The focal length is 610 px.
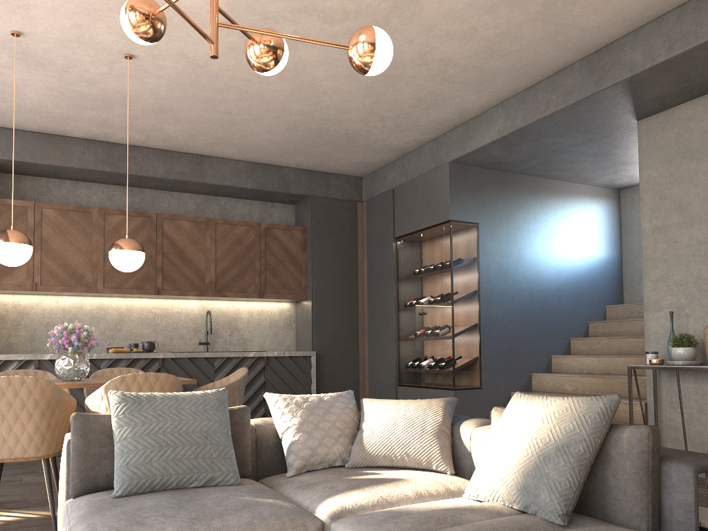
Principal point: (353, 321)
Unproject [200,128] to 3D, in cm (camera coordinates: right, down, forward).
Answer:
(-144, -181, 573)

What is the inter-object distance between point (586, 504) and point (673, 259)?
3115mm

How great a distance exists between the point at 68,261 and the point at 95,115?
1.45 meters

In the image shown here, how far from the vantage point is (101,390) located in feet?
11.2

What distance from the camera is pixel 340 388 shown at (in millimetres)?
7096

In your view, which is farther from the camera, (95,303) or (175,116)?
(95,303)

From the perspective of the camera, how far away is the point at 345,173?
7.23 m

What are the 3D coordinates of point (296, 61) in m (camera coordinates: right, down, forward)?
(-0.42, -1.89, 4.44)

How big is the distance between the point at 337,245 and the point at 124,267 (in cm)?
333

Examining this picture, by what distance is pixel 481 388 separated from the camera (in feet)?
19.4

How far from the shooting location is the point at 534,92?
4862mm

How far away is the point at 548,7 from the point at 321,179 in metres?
3.72

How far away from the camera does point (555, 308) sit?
21.1ft

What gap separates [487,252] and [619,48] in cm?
228

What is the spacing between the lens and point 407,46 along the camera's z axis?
4.25 m

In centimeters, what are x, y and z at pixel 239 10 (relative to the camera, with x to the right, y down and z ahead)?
(-71, -192, 378)

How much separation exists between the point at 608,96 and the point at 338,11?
2.04 metres

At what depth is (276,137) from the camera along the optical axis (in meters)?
6.00

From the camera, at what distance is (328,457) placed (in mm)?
2924

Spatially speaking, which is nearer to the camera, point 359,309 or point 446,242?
point 446,242

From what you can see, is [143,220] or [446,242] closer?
[446,242]

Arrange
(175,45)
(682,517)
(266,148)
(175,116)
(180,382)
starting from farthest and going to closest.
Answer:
1. (266,148)
2. (175,116)
3. (175,45)
4. (180,382)
5. (682,517)

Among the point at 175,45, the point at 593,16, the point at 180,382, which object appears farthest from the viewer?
the point at 175,45
